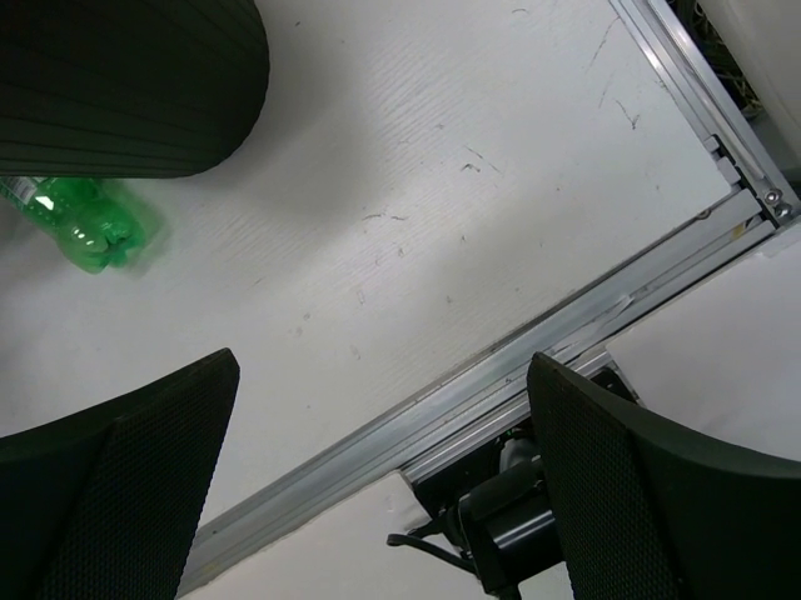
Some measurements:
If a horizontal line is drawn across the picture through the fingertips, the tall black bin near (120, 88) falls above it.
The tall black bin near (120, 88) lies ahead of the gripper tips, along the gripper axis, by 15.3 centimetres.
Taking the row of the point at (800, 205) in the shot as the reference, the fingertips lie below it.
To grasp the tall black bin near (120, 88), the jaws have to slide left.
